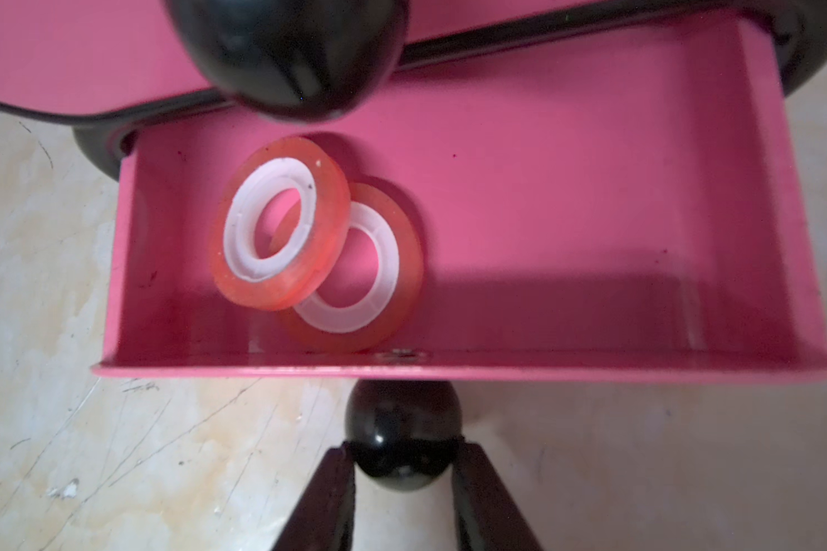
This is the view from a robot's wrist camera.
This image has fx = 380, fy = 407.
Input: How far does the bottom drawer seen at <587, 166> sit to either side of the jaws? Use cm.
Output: Right: 5.3 cm.
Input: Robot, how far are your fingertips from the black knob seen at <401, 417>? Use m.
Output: 0.018 m.
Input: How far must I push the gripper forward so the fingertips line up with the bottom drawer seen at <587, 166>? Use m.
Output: 0.045 m.
